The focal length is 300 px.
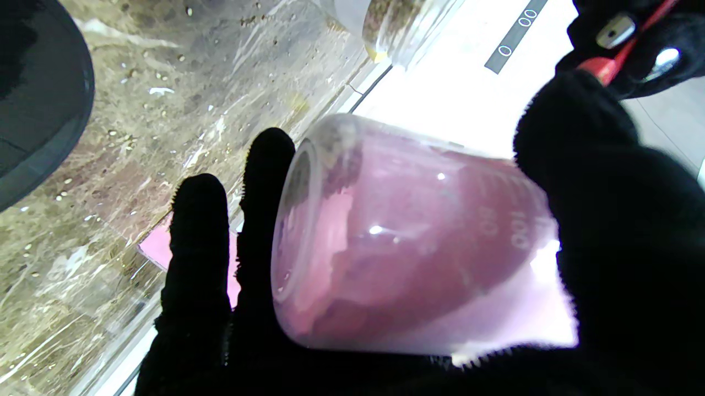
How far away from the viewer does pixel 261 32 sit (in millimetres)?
186

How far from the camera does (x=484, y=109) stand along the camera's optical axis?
61.7cm

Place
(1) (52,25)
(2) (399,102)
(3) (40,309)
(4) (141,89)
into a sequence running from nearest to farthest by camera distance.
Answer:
(1) (52,25) < (4) (141,89) < (3) (40,309) < (2) (399,102)

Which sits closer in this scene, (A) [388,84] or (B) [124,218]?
(B) [124,218]

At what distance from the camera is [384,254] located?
7.1cm

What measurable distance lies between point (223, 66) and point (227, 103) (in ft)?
0.118

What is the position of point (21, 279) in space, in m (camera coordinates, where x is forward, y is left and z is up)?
(0.144, 0.157, -0.041)

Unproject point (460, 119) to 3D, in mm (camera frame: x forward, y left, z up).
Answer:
(608, -239, 158)

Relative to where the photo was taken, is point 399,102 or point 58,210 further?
point 399,102

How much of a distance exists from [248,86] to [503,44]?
0.676 m

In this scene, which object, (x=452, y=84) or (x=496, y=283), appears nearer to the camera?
(x=496, y=283)

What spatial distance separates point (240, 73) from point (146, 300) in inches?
11.38

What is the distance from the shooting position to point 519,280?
0.251 ft

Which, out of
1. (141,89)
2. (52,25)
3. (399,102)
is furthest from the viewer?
(399,102)

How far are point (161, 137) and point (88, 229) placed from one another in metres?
0.065

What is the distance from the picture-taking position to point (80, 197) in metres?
0.144

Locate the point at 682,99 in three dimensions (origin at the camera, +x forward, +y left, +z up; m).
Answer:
(0.747, -0.867, 0.248)

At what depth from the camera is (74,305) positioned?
20.5cm

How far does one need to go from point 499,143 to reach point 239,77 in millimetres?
551

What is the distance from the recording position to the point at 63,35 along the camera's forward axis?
0.258 ft

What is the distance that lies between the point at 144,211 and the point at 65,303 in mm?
76

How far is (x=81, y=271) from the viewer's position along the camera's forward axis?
186 millimetres

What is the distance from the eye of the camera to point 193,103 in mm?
173
